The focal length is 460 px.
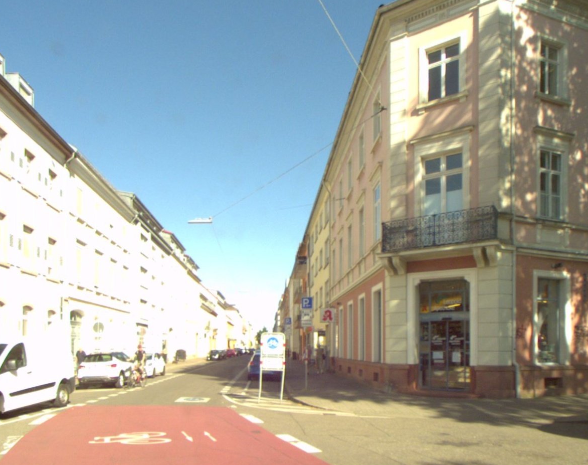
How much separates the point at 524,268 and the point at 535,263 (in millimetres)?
489

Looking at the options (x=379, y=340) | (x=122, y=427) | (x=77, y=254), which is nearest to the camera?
(x=122, y=427)

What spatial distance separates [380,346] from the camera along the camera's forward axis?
658 inches

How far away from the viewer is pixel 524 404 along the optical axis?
1243 centimetres

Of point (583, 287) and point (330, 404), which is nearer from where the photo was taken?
point (330, 404)

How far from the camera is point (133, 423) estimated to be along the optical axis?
9.22 m

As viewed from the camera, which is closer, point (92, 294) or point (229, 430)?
point (229, 430)

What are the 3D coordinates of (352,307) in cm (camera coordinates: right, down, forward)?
(279, 369, 2243)

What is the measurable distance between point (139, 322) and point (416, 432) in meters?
31.2

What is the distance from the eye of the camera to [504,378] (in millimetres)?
12587

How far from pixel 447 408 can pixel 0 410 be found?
10896 millimetres

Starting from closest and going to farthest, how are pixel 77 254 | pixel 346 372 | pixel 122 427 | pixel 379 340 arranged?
pixel 122 427
pixel 379 340
pixel 346 372
pixel 77 254

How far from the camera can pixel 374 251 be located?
17300mm

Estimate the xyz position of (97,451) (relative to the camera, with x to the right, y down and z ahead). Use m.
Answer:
(-3.15, 3.40, 6.46)

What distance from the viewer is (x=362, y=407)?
1225cm

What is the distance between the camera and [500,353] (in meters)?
12.7

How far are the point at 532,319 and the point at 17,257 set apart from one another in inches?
769

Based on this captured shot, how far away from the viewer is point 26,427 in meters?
8.66

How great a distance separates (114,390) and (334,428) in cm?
1171

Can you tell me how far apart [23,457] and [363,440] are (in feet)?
19.1

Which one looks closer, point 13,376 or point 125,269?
point 13,376

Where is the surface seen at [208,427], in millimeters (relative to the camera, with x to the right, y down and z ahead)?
(-1803, 4050, 8869)

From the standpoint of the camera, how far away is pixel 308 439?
26.3 ft
